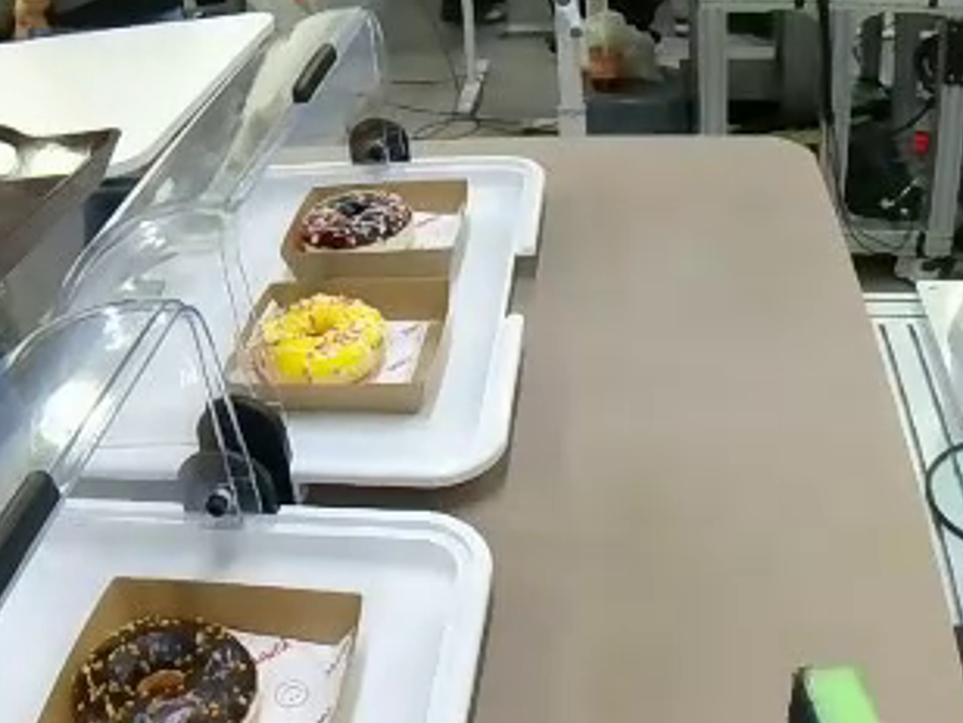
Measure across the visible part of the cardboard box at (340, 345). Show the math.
Physical size ≈ 14.3 cm
Opposite edges: (238, 345), (440, 345)
Size in the image = 440 - 238 = 202 px
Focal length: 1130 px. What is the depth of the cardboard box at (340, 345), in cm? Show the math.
Distance from the camera = focal length × physical size / size in the image = 1130 × 14.3 / 202 = 80.0 cm
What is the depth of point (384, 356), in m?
0.791
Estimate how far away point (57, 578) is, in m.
0.640
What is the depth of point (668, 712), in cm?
52.3
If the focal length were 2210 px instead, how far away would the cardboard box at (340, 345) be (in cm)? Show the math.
Distance from the camera = focal length × physical size / size in the image = 2210 × 14.3 / 202 = 156.5 cm
